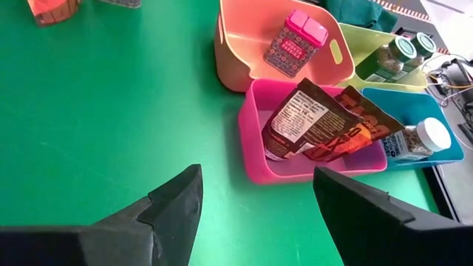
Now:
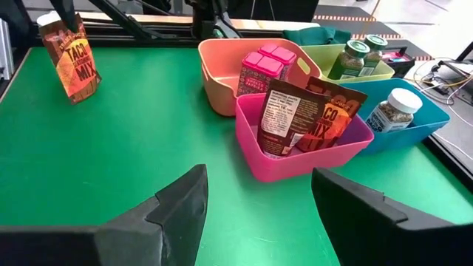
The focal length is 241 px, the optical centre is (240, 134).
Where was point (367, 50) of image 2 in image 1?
[413, 56]
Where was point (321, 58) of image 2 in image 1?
[355, 41]
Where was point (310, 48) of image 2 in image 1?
[348, 27]
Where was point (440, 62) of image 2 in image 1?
[454, 60]
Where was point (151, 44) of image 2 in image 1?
out of view
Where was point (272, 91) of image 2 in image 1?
[299, 92]
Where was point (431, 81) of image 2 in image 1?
[436, 77]
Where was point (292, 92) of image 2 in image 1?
[321, 100]
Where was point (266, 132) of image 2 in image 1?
[275, 132]
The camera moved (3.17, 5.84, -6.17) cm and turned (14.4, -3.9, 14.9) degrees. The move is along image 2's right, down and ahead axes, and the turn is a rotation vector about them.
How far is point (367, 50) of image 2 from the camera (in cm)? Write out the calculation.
Same point in image 1: (413, 56)
Lens distortion: small
With the camera's turn undone = (413, 56) rotated by (-14.4, 3.9, -14.9) degrees = (407, 74)
Parallax in x = 407 - 367 = 40 px
Pixels from centre = 407 - 240 = 167 px
Depth = (focal length * move right - pixels from centre * move ahead) / parallax = (241 * 3.17 - 167 * (-6.17)) / 40 = (763.97 - (-1030.39)) / 40 = 1794.36 / 40 = 44.9 cm
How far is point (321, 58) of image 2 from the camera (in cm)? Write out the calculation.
Same point in image 1: (355, 41)
Lens distortion: small
With the camera's turn undone = (355, 41) rotated by (-14.4, 3.9, -14.9) degrees = (347, 77)
Parallax in x = 347 - 321 = 26 px
Pixels from centre = 347 - 240 = 107 px
Depth = (focal length * move right - pixels from centre * move ahead) / parallax = (241 * 3.17 - 107 * (-6.17)) / 26 = (763.97 - (-660.19)) / 26 = 1424.16 / 26 = 54.8 cm
